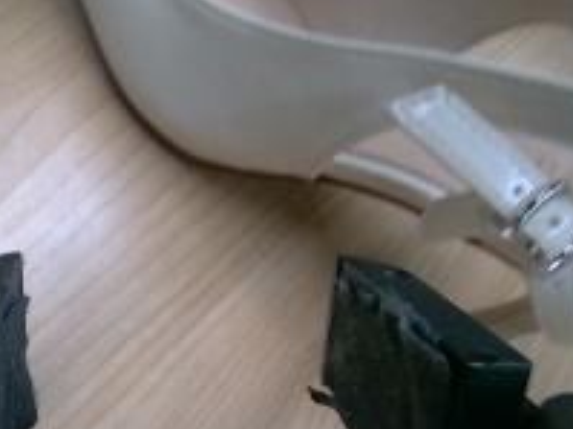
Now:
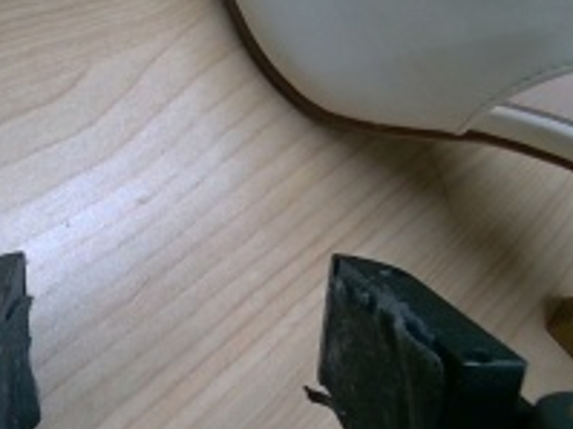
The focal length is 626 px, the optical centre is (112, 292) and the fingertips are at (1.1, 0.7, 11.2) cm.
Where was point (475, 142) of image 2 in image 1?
[328, 186]
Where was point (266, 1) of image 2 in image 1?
[130, 57]
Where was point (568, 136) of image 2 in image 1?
[401, 182]
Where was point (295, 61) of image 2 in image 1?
[163, 111]
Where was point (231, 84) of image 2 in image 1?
[105, 136]
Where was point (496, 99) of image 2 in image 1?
[336, 149]
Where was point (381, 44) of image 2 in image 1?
[232, 99]
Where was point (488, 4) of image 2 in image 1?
[315, 65]
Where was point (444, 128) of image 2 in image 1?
[298, 174]
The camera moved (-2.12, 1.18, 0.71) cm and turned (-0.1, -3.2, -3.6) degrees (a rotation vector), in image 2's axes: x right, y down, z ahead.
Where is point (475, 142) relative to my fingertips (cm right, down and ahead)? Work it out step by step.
In image 1: (328, 186)
Lens distortion: small
Corrected for the turn = (328, 186) rotated by (0.1, 3.2, 3.6) degrees = (374, 198)
Shift in x = 374 - 475 = -101 px
Pixels from centre = 374 - 112 = 262 px
Depth = (focal length × move right - pixels from centre × move ahead) / shift = (626 × (-2.12) - 262 × 0.71) / (-101) = (-1327.12 - 186.02) / (-101) = -1513.14 / (-101) = 15.0 cm
Right of the camera = (x - centre x) × depth / focal length = (475 - 112) × 15.0 / 626 = 8.7 cm
Down from the camera = (y - centre y) × depth / focal length = (142 - 292) × 15.0 / 626 = -3.6 cm
From the fingertips = (right, down, depth) - fingertips = (8.7, -3.6, 15.0) - (1.1, 0.7, 11.2) = (7.6, -4.3, 3.8) cm
Would the fingertips close on that exact spot? no
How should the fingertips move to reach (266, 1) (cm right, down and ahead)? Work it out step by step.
In image 1: (130, 57)
Lens distortion: small
Corrected for the turn = (130, 57) rotated by (0.1, 3.2, 3.6) degrees = (180, 58)
Shift in x = 180 - 266 = -86 px
Pixels from centre = 180 - 112 = 68 px
Depth = (focal length × move right - pixels from centre × move ahead) / shift = (626 × (-2.12) - 68 × 0.71) / (-86) = (-1327.12 - 48.28) / (-86) = -1375.4 / (-86) = 16.0 cm
Right of the camera = (x - centre x) × depth / focal length = (266 - 112) × 16.0 / 626 = 3.9 cm
Down from the camera = (y - centre y) × depth / focal length = (1 - 292) × 16.0 / 626 = -7.4 cm
From the fingertips = (right, down, depth) - fingertips = (3.9, -7.4, 16.0) - (1.1, 0.7, 11.2) = (2.8, -8.1, 4.8) cm
Would the fingertips close on that exact spot? no
